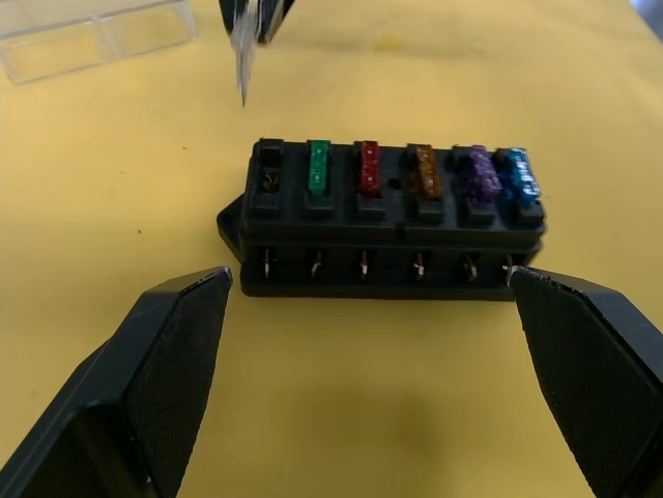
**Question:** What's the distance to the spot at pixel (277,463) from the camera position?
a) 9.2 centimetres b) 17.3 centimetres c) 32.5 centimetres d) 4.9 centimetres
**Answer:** a

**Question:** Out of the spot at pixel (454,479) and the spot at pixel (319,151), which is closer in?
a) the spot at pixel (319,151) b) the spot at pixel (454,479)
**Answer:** b

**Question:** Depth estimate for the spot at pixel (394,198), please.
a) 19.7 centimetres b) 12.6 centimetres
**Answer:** b

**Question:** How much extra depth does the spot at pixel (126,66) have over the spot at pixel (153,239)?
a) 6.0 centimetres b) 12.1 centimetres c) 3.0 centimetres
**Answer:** a

